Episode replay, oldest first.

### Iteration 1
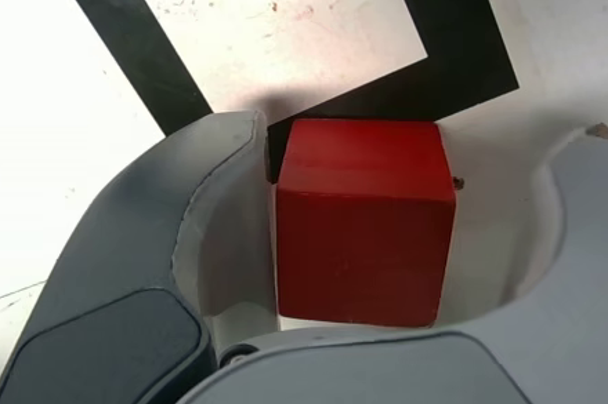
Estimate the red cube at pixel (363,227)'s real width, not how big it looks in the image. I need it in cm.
3.8 centimeters


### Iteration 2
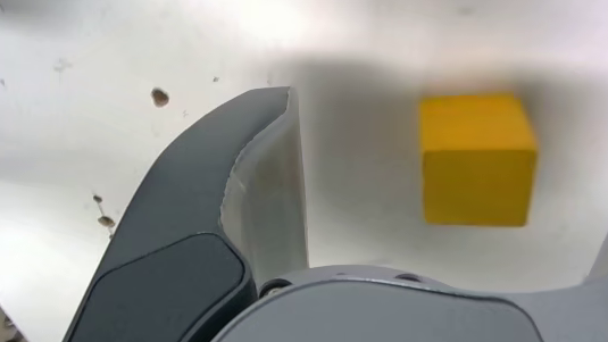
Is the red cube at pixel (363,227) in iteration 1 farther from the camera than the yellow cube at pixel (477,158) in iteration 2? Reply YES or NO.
NO

